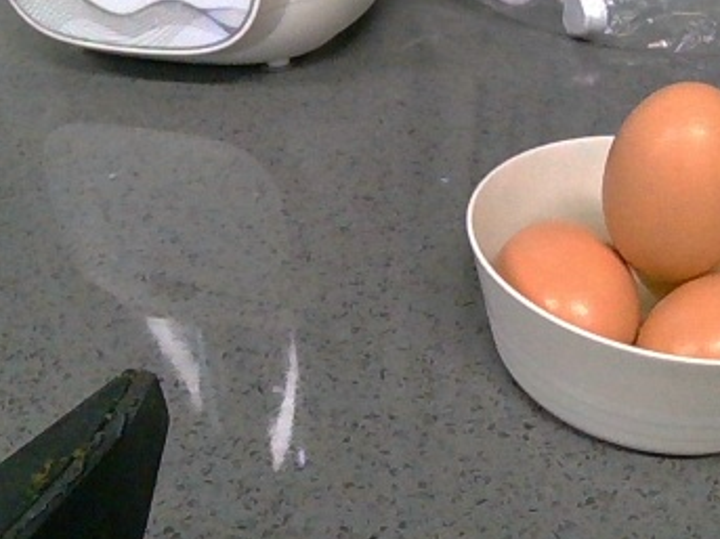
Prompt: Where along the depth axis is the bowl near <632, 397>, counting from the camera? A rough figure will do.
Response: About 21 centimeters.

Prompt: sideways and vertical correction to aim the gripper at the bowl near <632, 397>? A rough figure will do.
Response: 5 centimeters right, then 8 centimeters down.

